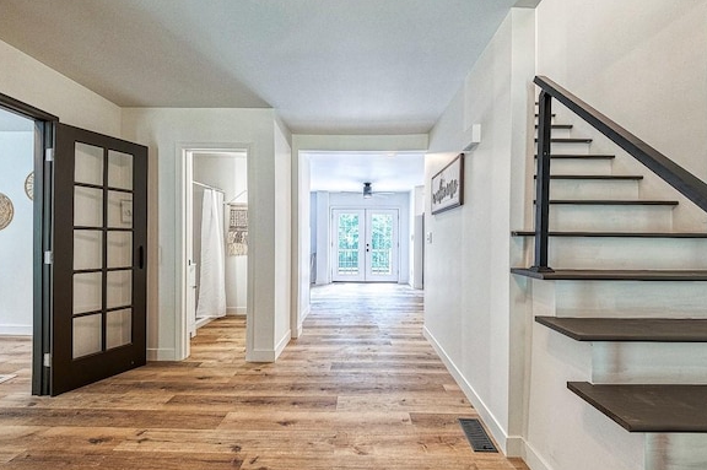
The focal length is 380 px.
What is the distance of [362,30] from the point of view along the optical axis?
90.8 inches

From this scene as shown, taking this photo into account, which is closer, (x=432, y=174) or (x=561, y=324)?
(x=561, y=324)

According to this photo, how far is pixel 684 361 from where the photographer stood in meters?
1.41

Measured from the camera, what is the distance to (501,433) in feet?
6.93

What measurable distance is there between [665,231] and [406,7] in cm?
206

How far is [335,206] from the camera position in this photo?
10968 millimetres

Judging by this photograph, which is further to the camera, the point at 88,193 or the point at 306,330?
the point at 306,330

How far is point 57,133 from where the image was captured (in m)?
2.90

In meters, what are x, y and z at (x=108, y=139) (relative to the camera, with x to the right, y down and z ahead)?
(-2.08, -0.81, 3.31)

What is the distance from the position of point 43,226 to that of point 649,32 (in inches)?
183

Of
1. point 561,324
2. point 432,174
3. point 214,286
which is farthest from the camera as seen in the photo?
point 214,286

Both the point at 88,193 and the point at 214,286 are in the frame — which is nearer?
the point at 88,193

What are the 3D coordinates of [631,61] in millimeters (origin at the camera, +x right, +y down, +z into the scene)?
(2115, -1314, 2924)

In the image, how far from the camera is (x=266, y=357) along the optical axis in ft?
12.0

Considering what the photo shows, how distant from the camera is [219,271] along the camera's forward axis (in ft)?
18.5

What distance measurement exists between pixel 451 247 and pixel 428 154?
1506 millimetres

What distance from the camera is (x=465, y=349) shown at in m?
2.92

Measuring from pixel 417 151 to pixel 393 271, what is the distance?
6712 mm

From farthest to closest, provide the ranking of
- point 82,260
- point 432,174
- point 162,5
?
point 432,174 → point 82,260 → point 162,5

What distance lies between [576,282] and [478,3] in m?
1.50

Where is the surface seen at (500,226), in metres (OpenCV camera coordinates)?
(0.84, -0.05, 2.19)

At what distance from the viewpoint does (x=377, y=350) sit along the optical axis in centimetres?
408

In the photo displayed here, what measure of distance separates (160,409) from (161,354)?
121 centimetres
